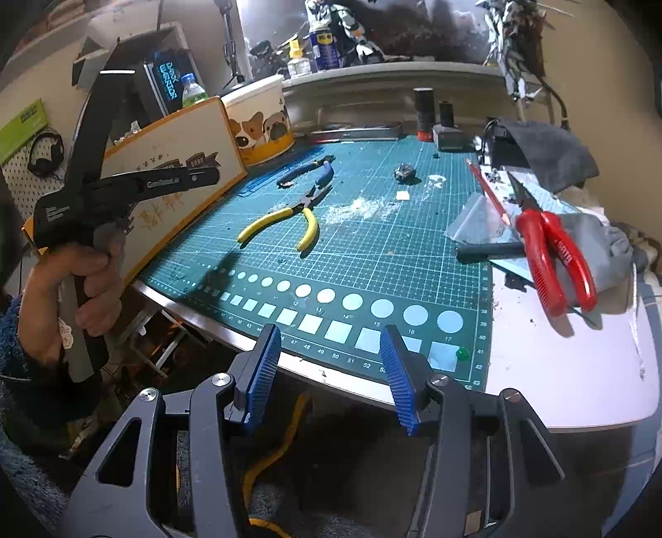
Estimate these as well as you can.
- farther item, the corgi-print tub at <261, 124> vs the red pencil at <488, 190>: The corgi-print tub.
- depth of the cardboard box at <196, 141>: 0.305 metres.
- the mat at <372, 257> distance from lens: 0.202 metres.
- point-to-point distance pixel <168, 196>–the mat at <372, 257>: 0.281 metres.
